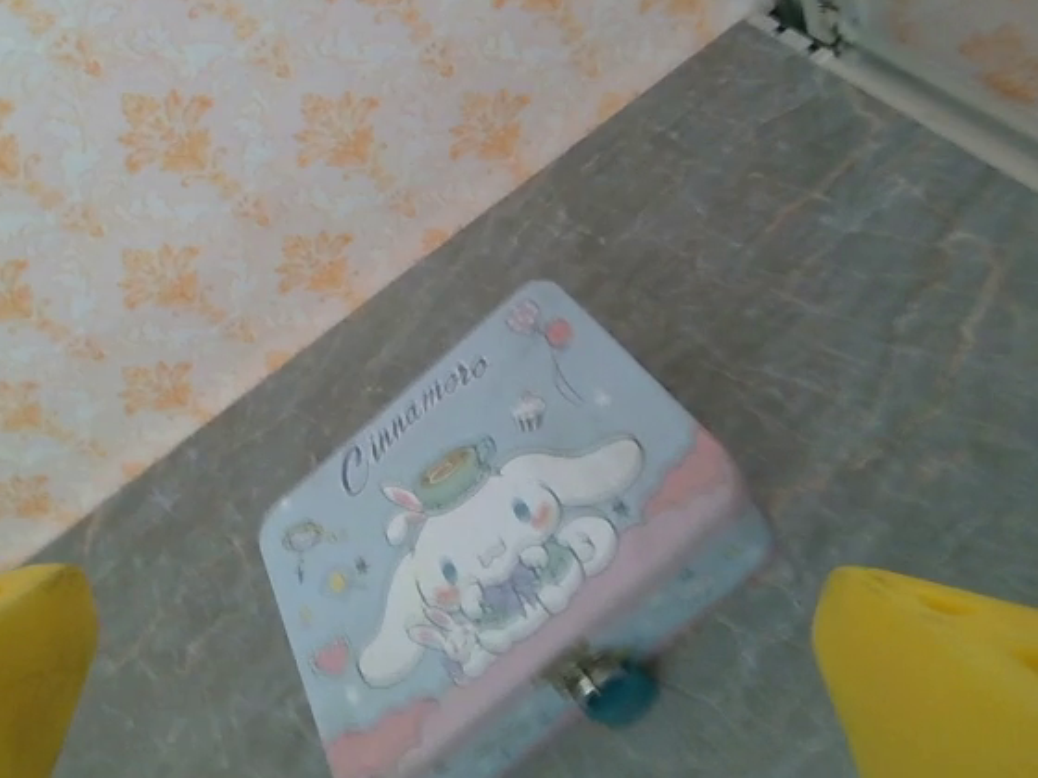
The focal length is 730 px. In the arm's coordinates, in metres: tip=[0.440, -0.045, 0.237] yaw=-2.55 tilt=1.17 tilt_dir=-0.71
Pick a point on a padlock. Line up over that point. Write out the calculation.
Padlock: at (618, 690)
Going straight down, the gripper lands at: (797, 761)
Offset right in the picture ≈ -0.050 m
Offset up in the picture ≈ 0.023 m
Picture right, in the arm's axes = (cos(yaw), sin(yaw)) = (cos(-2.55), sin(-2.55)) = (-0.830, -0.558)
Picture up, in the arm's axes = (-sin(yaw), cos(yaw)) = (0.558, -0.830)
Move = offset right · picture right + offset up · picture up = -0.050 · (-0.830, -0.558) + 0.023 · (0.558, -0.830) = (0.054, 0.009) m
Goal = tip + move = (0.440, -0.045) + (0.054, 0.009) = (0.494, -0.036) m
Distance to move = √(0.054² + 0.009²) = 0.055 m
Lined up to begin with (within 0.02 m)? 0.055 ≥ 0.02, so no
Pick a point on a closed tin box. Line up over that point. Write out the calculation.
Closed tin box: at (482, 499)
Going straight down, the gripper lands at: (797, 761)
Offset right in the picture ≈ -0.075 m
Offset up in the picture ≈ 0.083 m
Picture right, in the arm's axes = (cos(yaw), sin(yaw)) = (cos(-2.55), sin(-2.55)) = (-0.830, -0.558)
Picture up, in the arm's axes = (-sin(yaw), cos(yaw)) = (0.558, -0.830)
Move = offset right · picture right + offset up · picture up = -0.075 · (-0.830, -0.558) + 0.083 · (0.558, -0.830) = (0.109, -0.027) m
Goal = tip + move = (0.440, -0.045) + (0.109, -0.027) = (0.549, -0.072) m
Distance to move = √(0.109² + (-0.027)²) = 0.112 m
Lined up to begin with (within 0.02 m)? 0.112 ≥ 0.02, so no
